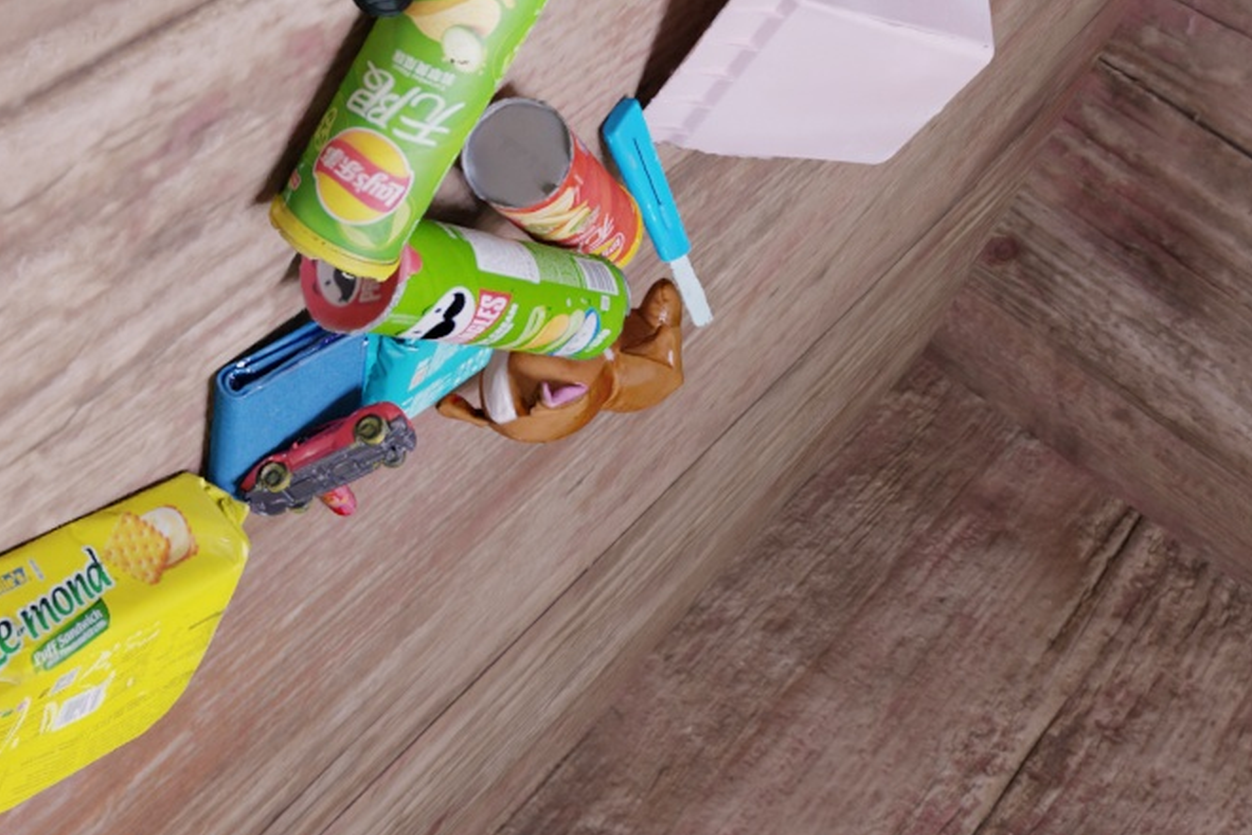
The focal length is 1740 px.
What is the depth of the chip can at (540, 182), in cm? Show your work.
Edges: (474, 126), (641, 242)
Physical span parallel to the image plane ≈ 13.1 cm
Span in the image = sqrt((641 - 474)^2 + (242 - 126)^2) = 203 px
Distance = focal length * physical span / span in the image = 1740 * 13.1 / 203 = 112.3 cm
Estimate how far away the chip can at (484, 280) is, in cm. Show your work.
Edges: (298, 265), (628, 305)
Physical span parallel to the image plane ≈ 19.4 cm
Span in the image = sqrt((628 - 298)^2 + (305 - 265)^2) = 332 px
Distance = focal length * physical span / span in the image = 1740 * 19.4 / 332 = 101.7 cm
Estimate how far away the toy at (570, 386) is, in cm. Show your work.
Edges: (441, 414), (681, 301)
Physical span parallel to the image plane ≈ 19.7 cm
Span in the image = sqrt((681 - 441)^2 + (414 - 301)^2) = 265 px
Distance = focal length * physical span / span in the image = 1740 * 19.7 / 265 = 129.4 cm
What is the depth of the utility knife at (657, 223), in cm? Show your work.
Edges: (618, 102), (698, 328)
Physical span parallel to the image plane ≈ 17.5 cm
Span in the image = sqrt((698 - 618)^2 + (328 - 102)^2) = 240 px
Distance = focal length * physical span / span in the image = 1740 * 17.5 / 240 = 126.9 cm
